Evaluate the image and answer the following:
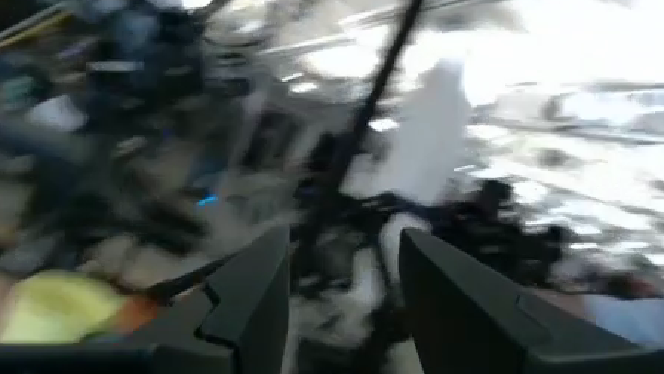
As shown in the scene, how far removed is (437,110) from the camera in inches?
179.22

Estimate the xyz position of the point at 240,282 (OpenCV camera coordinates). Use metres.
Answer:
(-0.015, 0.015, 0.076)

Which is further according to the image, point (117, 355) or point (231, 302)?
point (231, 302)

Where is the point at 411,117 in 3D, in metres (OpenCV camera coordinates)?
(0.740, -0.655, 4.568)

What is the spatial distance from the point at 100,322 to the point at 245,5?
15.283 feet

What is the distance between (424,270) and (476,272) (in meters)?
0.010

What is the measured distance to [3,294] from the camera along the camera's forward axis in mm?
649

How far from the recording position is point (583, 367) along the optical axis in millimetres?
50

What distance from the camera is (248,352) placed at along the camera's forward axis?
0.211 feet

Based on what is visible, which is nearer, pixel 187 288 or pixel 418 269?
pixel 418 269

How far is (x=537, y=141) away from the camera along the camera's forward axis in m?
5.020

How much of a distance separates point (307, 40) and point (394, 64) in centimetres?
411.5

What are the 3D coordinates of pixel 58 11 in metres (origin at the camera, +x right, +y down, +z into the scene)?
(-0.741, -0.475, 1.229)

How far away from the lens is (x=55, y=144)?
3.454ft

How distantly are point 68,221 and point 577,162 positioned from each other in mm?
5076

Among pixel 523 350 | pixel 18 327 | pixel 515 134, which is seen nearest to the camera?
pixel 523 350

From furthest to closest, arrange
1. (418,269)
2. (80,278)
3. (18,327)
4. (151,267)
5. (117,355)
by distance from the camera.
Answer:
(151,267)
(80,278)
(18,327)
(418,269)
(117,355)

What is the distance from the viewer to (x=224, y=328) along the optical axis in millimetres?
62

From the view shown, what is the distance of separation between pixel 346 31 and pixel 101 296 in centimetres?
463.9

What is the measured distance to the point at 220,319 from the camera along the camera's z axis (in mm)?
64

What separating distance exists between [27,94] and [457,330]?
1454 millimetres

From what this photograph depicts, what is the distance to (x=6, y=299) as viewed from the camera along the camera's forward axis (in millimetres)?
641

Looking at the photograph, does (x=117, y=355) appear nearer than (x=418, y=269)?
Yes
